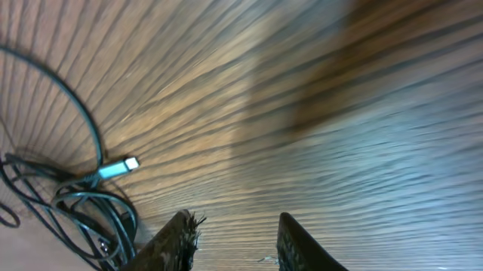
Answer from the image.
To grab the blue-tongued USB plug at (118,168), do I steer left or right? Answer: left
How far away along the pointing direction is the blue-tongued USB plug at (118,168) from the gripper fingertips? Measure in inches. A rough figure will do. Don't use digits. Answer: three inches
